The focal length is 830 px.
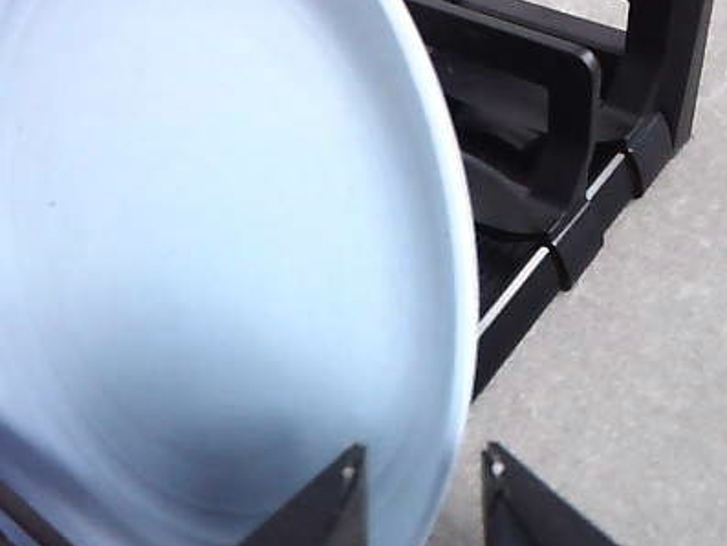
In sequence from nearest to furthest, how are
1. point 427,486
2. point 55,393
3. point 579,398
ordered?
point 427,486
point 55,393
point 579,398

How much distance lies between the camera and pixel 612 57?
28.9cm

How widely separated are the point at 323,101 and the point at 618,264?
0.16 meters

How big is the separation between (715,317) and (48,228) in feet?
0.66

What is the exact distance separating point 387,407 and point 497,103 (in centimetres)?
16.9

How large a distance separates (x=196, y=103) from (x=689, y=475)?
0.547 feet

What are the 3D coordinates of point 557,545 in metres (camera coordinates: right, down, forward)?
(0.022, 0.031, 0.093)

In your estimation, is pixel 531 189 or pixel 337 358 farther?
pixel 531 189

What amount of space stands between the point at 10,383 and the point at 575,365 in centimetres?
16.6

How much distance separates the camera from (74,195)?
21.6 centimetres

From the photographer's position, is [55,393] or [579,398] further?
[579,398]

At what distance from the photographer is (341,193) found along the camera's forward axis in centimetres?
16.4

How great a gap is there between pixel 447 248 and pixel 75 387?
12.6cm

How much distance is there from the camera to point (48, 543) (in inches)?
7.11

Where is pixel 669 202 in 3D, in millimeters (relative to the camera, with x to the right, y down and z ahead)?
(112, -26, 298)

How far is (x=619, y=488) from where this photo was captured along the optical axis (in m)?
0.23

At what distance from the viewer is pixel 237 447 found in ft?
0.62

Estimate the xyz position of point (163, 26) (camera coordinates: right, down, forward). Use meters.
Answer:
(-0.044, -0.055, 0.191)

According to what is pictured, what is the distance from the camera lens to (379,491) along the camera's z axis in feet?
0.50

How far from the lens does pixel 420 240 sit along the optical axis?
0.15 meters

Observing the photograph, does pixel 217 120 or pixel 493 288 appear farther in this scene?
pixel 493 288

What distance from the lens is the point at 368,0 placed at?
144 millimetres

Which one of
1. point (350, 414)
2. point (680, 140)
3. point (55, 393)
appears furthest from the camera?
point (680, 140)
